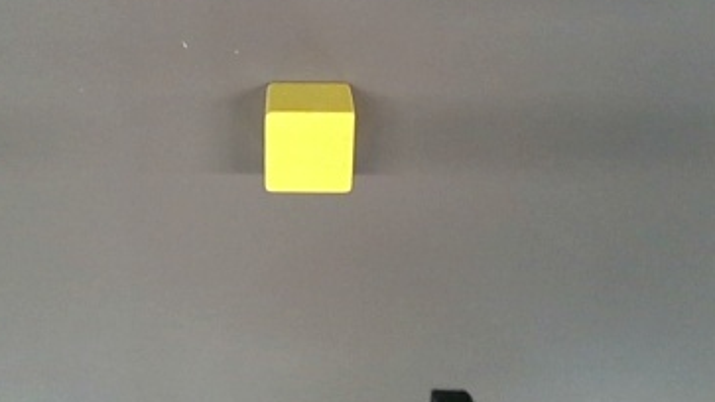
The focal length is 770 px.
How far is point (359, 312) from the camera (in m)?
0.523
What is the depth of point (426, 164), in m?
0.477
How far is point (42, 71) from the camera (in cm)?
46.1
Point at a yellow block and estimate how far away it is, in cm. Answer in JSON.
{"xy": [308, 129], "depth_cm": 41.7}
